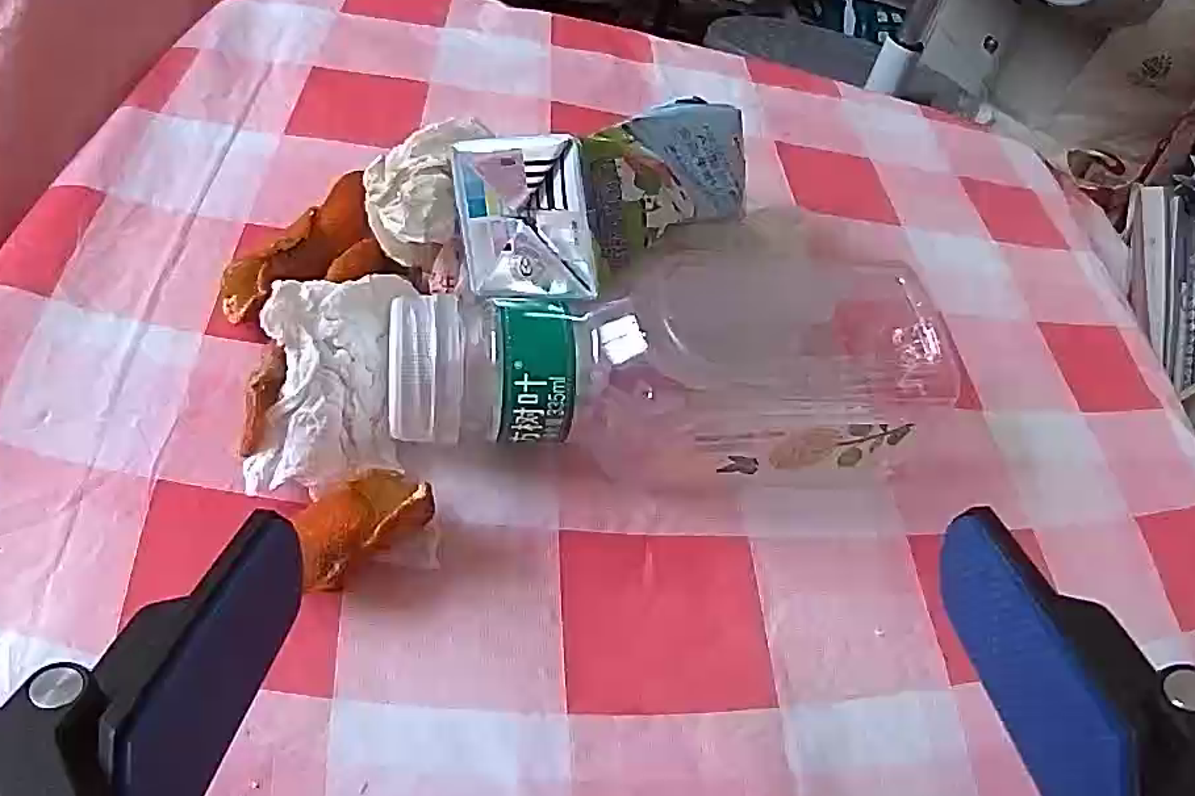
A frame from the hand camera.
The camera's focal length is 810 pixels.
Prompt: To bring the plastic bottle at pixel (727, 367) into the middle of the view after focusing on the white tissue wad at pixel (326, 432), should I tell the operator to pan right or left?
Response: right

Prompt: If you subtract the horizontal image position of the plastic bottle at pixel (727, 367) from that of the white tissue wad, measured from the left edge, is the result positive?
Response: no

